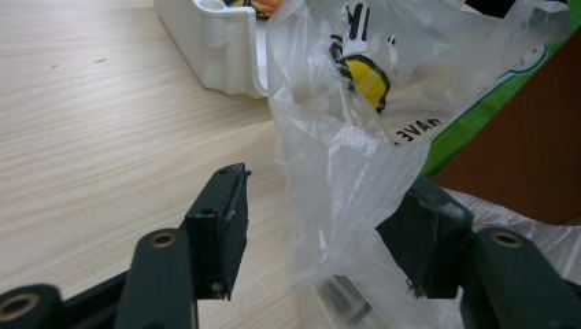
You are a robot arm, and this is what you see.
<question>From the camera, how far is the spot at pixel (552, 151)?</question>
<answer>Estimated at 10.7cm.</answer>
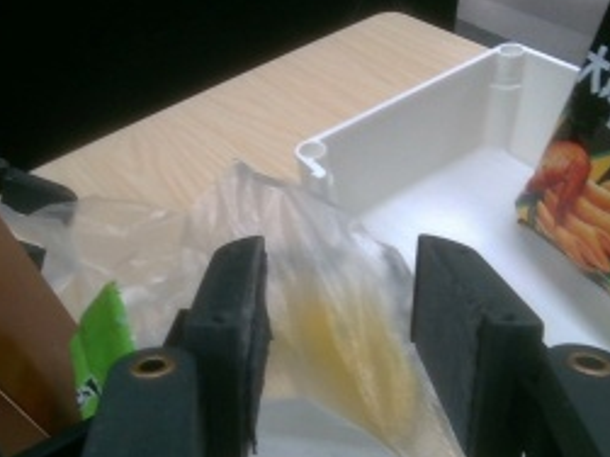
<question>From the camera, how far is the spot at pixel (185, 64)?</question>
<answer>Estimated at 131.8cm.</answer>
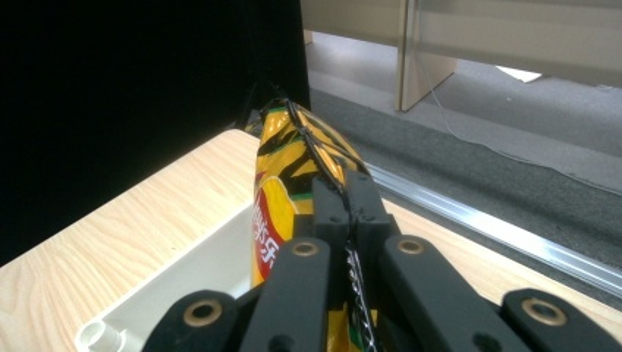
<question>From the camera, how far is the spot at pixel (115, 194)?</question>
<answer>Estimated at 121.1cm.</answer>
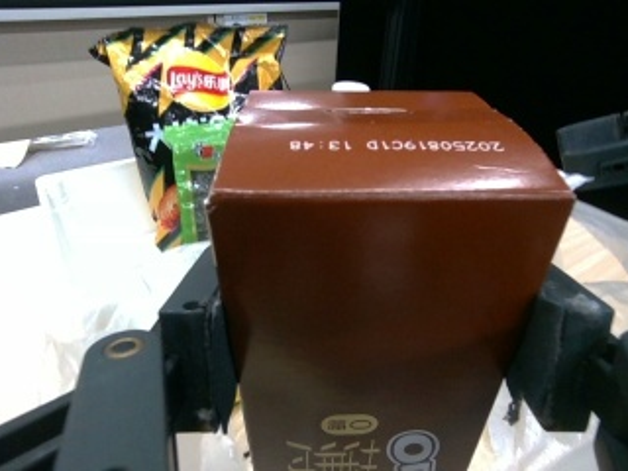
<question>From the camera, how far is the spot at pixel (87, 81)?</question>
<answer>Estimated at 145.0cm.</answer>
